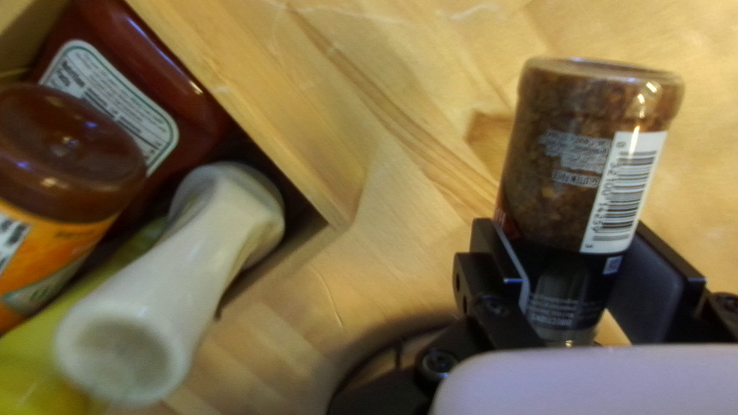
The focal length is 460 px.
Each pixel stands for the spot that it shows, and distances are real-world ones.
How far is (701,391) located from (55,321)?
198mm

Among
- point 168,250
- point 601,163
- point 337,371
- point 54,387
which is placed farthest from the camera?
point 337,371

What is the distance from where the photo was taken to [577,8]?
0.685 ft

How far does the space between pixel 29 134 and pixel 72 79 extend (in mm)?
42

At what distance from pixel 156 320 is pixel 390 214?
159 mm

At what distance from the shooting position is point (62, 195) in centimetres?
15.1

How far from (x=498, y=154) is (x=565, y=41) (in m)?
0.062

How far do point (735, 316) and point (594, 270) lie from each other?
0.034 metres

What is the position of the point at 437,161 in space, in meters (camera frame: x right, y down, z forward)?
(0.037, -0.025, 0.249)

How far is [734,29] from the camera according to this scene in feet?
0.678

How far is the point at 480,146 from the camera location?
0.798 ft

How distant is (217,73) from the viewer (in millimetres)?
175

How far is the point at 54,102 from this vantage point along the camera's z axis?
16.8 cm

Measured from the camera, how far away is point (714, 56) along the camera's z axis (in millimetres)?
213

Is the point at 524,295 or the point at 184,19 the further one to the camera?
the point at 184,19

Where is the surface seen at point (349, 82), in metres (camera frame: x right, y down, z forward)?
(-0.010, -0.064, 0.234)

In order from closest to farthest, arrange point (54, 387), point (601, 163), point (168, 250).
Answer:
point (601, 163) → point (168, 250) → point (54, 387)

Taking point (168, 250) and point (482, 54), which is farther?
point (482, 54)

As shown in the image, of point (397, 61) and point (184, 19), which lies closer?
point (184, 19)

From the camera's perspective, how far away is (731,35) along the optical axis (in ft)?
0.682

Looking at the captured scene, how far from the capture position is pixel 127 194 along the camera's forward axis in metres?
0.168

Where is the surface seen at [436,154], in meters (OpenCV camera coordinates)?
(0.037, -0.029, 0.248)

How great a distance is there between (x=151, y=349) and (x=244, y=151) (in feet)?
0.352
